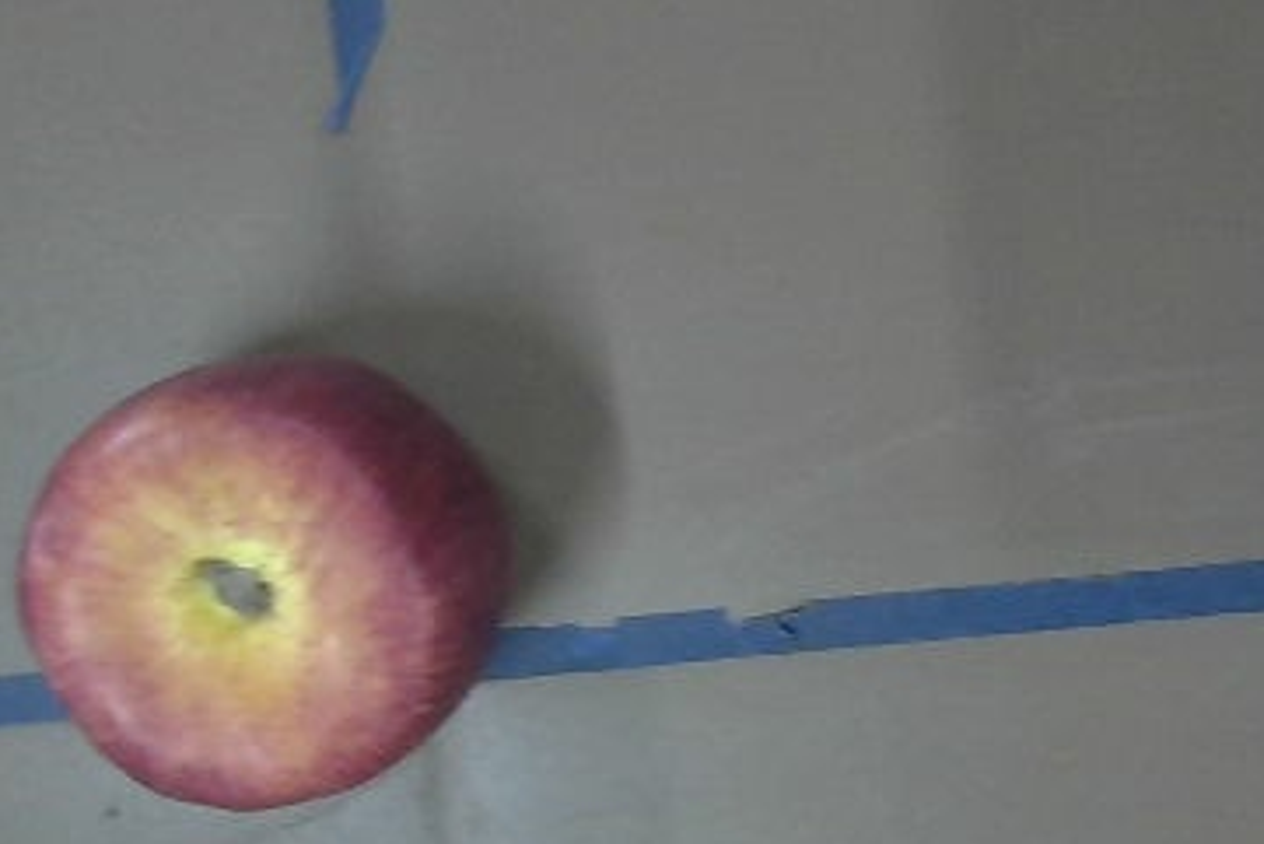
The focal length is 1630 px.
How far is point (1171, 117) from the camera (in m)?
0.289
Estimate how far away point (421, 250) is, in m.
0.298
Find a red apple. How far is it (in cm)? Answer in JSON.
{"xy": [264, 565], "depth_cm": 24.9}
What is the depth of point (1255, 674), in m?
0.307
